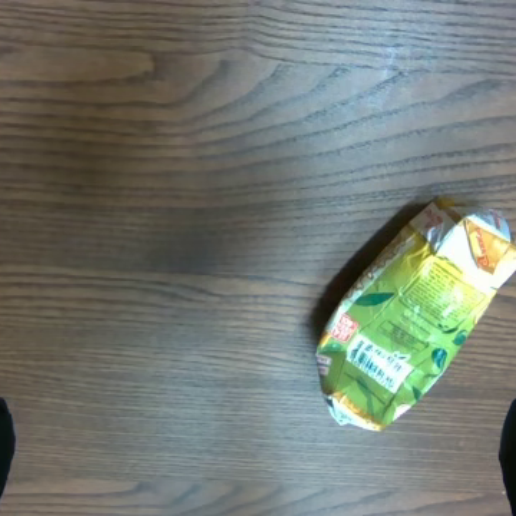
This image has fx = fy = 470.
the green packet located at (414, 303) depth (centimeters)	24.3
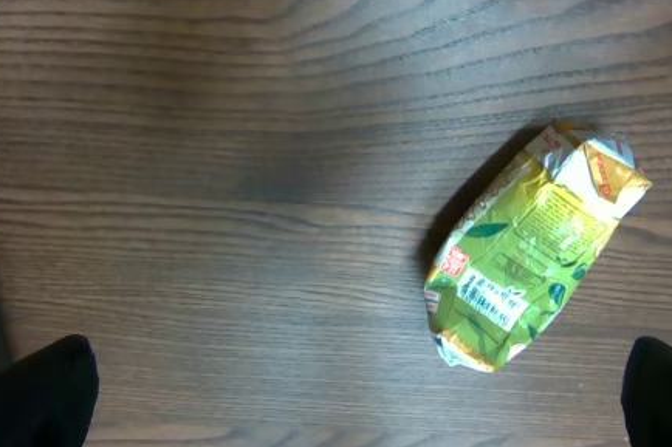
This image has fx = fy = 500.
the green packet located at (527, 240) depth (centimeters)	24.5
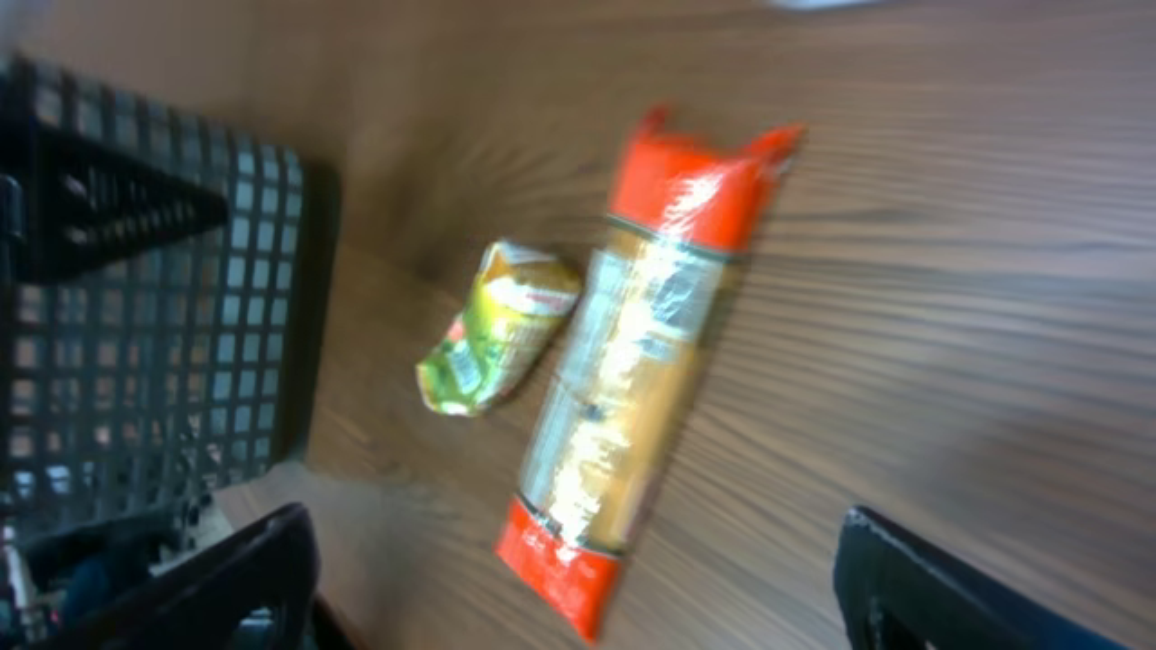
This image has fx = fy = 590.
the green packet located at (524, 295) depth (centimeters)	35.0
